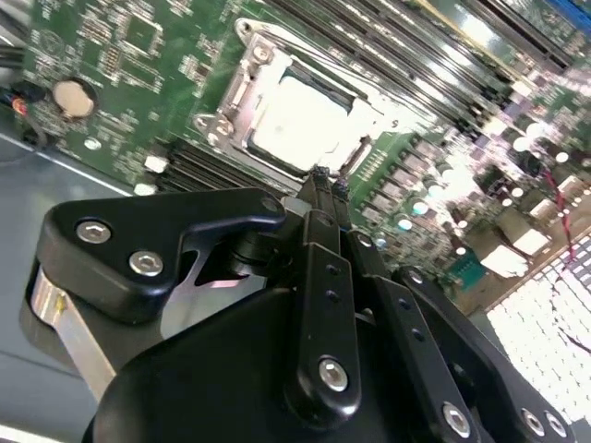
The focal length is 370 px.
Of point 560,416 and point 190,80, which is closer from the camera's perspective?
point 560,416

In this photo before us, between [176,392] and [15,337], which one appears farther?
[15,337]

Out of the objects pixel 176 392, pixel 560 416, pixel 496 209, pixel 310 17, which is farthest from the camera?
pixel 496 209

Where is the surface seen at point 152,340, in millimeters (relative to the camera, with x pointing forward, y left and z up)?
(70, 27, -23)

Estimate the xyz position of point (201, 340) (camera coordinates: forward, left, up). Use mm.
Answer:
(65, 16, -21)

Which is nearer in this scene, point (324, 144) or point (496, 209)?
point (324, 144)

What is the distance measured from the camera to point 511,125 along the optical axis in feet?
0.668

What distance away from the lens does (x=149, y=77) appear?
0.196 m

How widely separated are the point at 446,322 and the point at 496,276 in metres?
0.165

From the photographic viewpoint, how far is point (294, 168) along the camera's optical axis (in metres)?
0.219

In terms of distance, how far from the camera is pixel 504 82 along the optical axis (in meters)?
0.185

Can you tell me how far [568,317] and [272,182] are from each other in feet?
0.583

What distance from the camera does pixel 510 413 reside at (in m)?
0.077

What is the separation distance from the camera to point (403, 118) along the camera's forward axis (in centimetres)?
20.3

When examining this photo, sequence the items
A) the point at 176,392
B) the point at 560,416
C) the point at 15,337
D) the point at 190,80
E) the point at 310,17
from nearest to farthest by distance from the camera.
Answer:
the point at 176,392
the point at 560,416
the point at 310,17
the point at 190,80
the point at 15,337

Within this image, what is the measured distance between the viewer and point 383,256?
257mm

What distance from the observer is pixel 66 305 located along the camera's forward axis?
0.070 m

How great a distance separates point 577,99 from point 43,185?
11.62 inches

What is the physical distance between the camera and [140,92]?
0.201 metres

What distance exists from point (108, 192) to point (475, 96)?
0.712 feet

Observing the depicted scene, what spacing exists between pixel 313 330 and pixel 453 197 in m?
0.191

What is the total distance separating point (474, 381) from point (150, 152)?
7.30 inches

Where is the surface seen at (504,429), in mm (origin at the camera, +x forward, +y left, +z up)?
(77, -45, -44)
